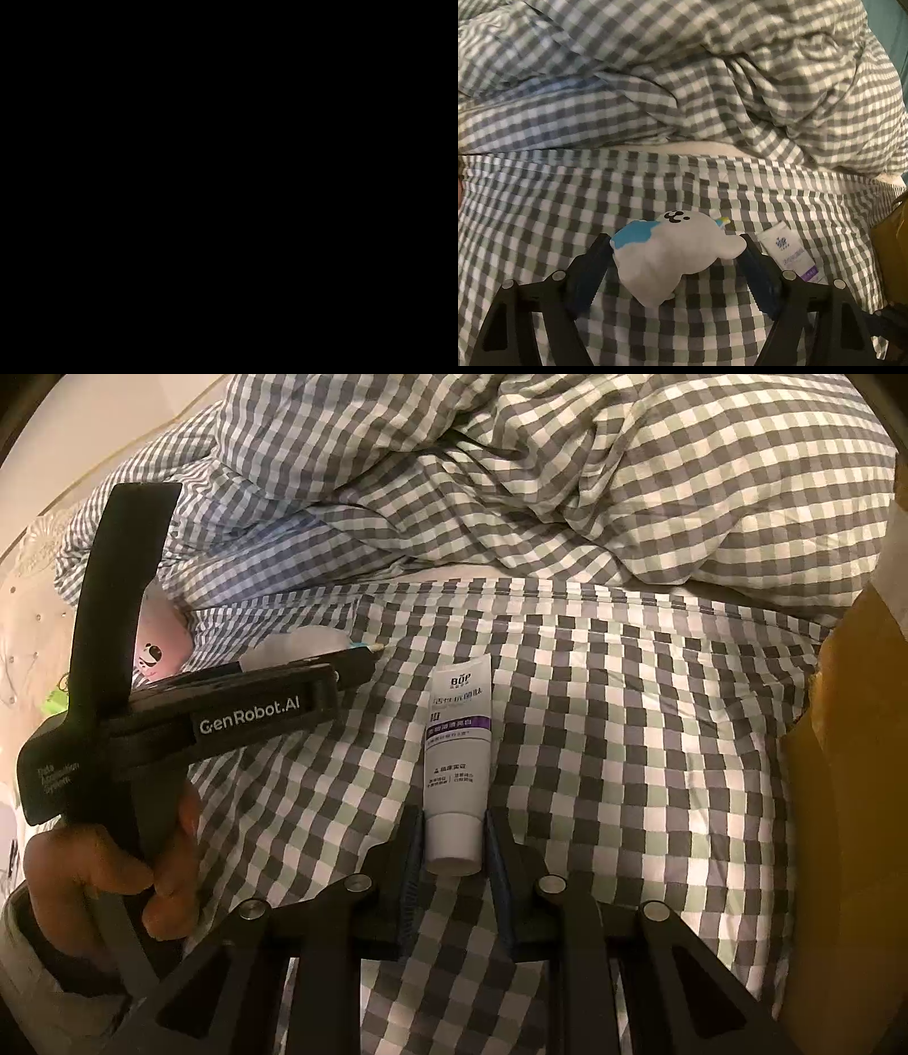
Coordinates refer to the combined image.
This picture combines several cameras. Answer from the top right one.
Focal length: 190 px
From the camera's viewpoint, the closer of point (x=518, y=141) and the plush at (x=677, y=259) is the plush at (x=677, y=259).
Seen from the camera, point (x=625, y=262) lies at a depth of 80 millimetres.
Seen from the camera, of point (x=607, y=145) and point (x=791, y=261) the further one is point (x=607, y=145).
